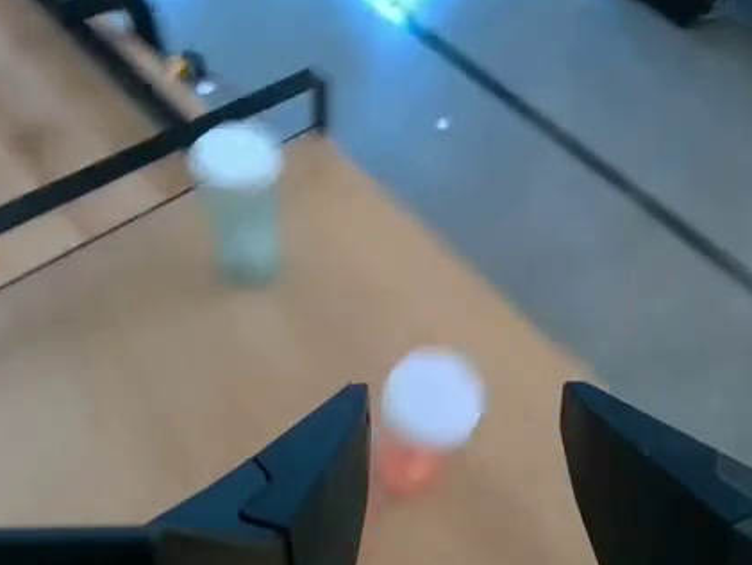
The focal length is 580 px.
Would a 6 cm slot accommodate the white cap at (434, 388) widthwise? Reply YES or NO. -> YES
